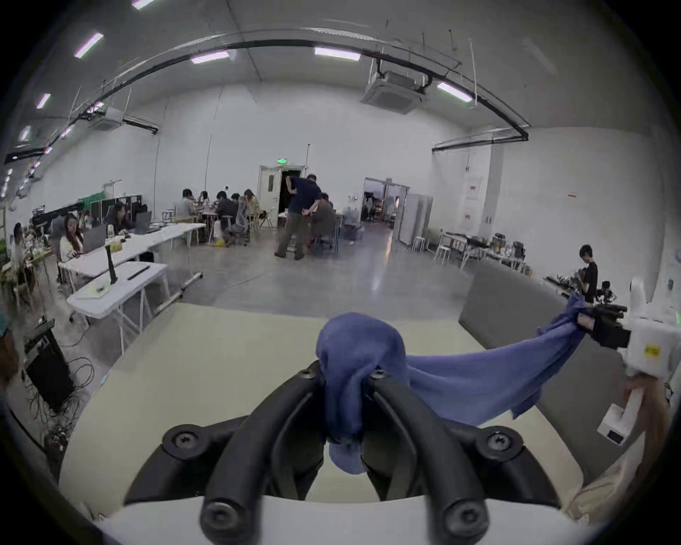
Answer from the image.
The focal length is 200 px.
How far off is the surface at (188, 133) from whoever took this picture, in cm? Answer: 455.4 cm
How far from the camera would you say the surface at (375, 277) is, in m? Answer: 3.530 m
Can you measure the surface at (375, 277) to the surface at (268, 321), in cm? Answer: 267.9 cm
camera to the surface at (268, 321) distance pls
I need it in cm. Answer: 105.8 cm
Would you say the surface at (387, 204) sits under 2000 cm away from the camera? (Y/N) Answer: Y
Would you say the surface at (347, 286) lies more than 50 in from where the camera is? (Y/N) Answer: Y
